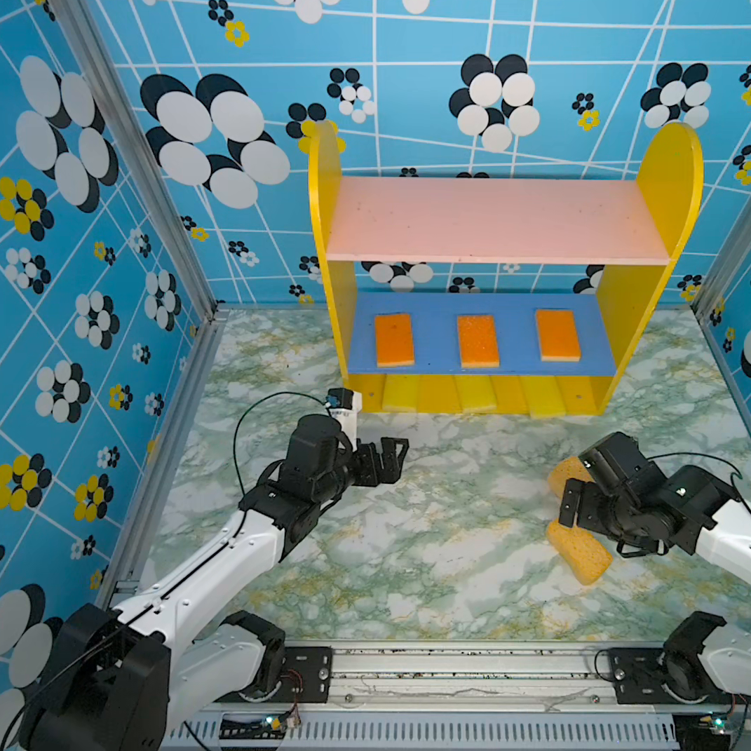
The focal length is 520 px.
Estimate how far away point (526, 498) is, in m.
0.932
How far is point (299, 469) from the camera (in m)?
0.647
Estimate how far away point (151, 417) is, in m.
1.049
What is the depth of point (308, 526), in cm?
63.6
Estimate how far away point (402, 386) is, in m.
1.049
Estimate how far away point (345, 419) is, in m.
0.769
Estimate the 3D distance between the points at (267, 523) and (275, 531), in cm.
1.5
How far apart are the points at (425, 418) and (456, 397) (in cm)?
7.4
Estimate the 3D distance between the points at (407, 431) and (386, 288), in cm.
38.2
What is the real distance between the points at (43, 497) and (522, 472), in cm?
76.6
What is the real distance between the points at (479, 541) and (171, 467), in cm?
59.9
